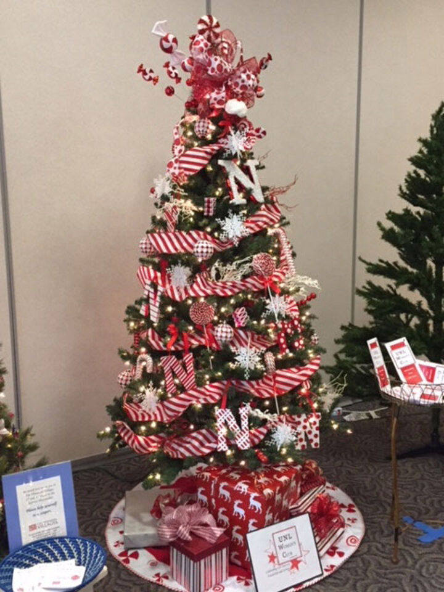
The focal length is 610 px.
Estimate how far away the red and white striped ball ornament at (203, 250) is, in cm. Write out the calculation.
Opposite edges: (203, 239), (203, 260)
Actual span ≈ 8.0 cm
Span in the image = 260 - 239 = 21 px
Depth = focal length × actual span / span in the image = 610 × 8.0 / 21 = 232.4 cm
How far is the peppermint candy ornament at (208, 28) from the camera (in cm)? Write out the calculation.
Opposite edges: (210, 14), (210, 43)
Actual span ≈ 10.6 cm
Span in the image = 43 - 14 = 29 px
Depth = focal length × actual span / span in the image = 610 × 10.6 / 29 = 223.0 cm
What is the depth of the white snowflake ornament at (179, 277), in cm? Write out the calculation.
Opposite edges: (179, 263), (179, 288)
Actual span ≈ 9.8 cm
Span in the image = 288 - 263 = 25 px
Depth = focal length × actual span / span in the image = 610 × 9.8 / 25 = 239.1 cm
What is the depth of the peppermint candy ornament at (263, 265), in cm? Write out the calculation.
Opposite edges: (263, 252), (263, 277)
Actual span ≈ 9.4 cm
Span in the image = 277 - 252 = 25 px
Depth = focal length × actual span / span in the image = 610 × 9.4 / 25 = 229.4 cm
